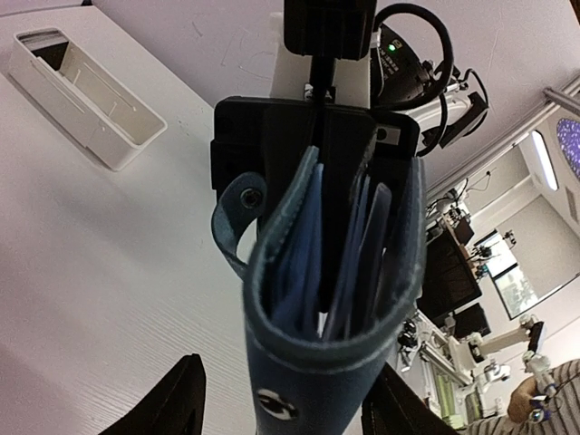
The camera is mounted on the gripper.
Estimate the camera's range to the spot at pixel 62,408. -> 180mm
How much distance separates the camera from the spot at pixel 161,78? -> 607mm
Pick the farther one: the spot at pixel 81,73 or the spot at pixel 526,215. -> the spot at pixel 526,215
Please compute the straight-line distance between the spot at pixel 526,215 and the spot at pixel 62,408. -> 6459mm
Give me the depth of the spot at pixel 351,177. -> 97mm
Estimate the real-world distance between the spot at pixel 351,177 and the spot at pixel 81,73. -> 482mm
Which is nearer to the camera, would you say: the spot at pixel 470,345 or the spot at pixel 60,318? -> the spot at pixel 60,318
